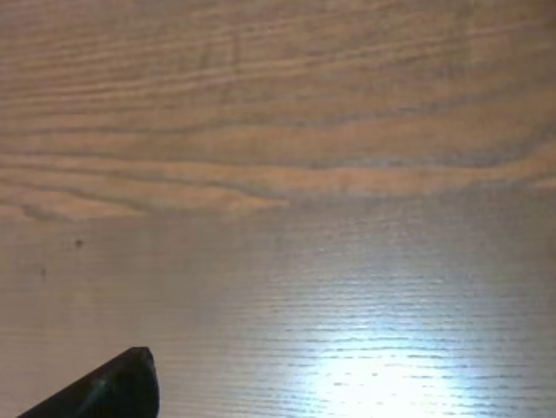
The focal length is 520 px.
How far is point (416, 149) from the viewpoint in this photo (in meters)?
0.288

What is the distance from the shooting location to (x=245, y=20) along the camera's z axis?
1.082 feet

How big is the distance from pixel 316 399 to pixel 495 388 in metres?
0.107

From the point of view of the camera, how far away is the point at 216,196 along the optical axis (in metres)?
0.344

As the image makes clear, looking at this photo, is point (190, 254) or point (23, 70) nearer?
point (190, 254)

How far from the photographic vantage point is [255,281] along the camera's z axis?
335mm

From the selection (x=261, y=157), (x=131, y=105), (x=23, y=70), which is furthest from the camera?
(x=23, y=70)

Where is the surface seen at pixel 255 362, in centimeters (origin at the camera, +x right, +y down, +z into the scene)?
(-1.3, 9.6, 33.9)

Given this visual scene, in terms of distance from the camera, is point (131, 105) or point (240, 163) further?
point (131, 105)

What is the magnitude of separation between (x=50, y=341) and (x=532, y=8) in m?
0.388

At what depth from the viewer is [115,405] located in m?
0.085

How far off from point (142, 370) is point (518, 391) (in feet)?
0.801

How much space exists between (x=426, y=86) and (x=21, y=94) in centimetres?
29.4

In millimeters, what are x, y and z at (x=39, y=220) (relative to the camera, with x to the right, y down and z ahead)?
(-168, 8, 407)

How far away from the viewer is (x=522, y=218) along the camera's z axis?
0.265 m

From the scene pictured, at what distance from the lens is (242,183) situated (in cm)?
33.6

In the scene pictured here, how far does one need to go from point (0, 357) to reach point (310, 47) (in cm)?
32.6

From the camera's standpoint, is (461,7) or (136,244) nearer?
(461,7)

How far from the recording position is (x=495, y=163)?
270 millimetres

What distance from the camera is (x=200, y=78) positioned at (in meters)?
0.345

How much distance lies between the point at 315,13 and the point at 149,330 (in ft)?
0.764

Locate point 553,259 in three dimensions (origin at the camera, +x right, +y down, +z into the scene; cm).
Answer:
(14.6, 2.7, 25.9)

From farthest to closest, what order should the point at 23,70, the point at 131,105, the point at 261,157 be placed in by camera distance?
the point at 23,70, the point at 131,105, the point at 261,157
